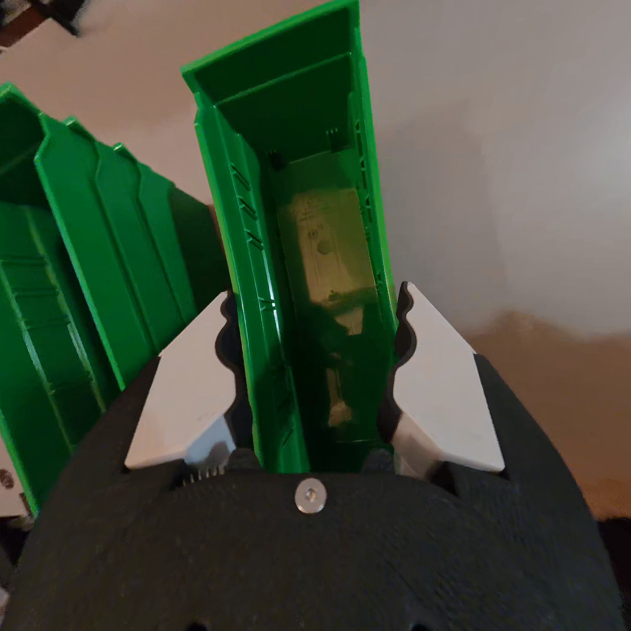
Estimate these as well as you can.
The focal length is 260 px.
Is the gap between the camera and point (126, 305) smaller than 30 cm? Yes.
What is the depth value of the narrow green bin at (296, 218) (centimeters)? 23.7 cm.
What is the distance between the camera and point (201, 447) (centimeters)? 6.3 cm.
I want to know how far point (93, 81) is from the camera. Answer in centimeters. 28.4 cm.
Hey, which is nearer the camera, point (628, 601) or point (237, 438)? Point (237, 438).
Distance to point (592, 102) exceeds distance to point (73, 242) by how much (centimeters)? 6.8 cm.
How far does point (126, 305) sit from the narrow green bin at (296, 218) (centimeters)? 15.0 cm.
